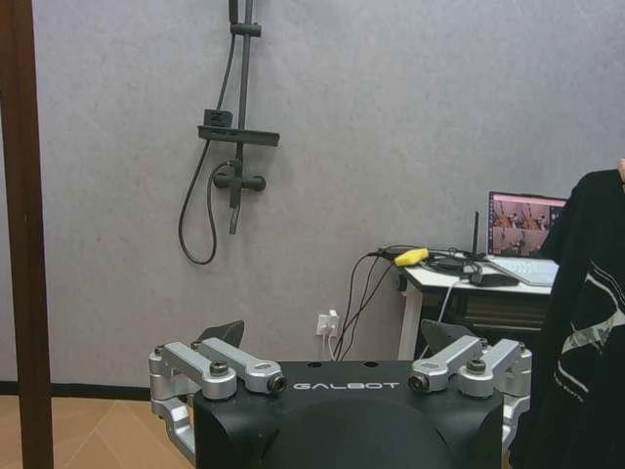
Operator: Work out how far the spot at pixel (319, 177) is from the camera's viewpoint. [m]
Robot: That's 1.46 meters.
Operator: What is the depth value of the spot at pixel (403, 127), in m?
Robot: Estimated at 1.45 meters.
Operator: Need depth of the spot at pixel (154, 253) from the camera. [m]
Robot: Roughly 1.48 meters.
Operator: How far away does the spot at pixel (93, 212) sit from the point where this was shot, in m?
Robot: Roughly 1.44 meters from the viewpoint.
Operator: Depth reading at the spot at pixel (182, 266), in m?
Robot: Around 1.50 meters.
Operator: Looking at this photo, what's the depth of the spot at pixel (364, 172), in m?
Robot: About 1.47 meters from the camera.
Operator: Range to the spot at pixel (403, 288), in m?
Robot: 1.30 meters.
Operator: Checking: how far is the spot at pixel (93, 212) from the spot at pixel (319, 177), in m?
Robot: approx 0.87 meters
